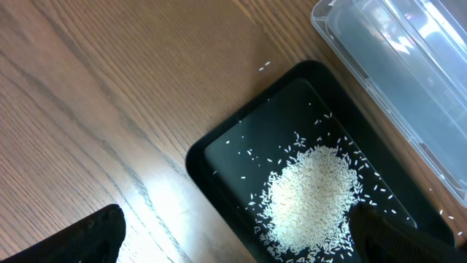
The forward distance from the fingertips along the gripper's pointing direction to the black tray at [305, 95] is 0.208 m.
To bring the tool in line with the black tray, nudge it right.
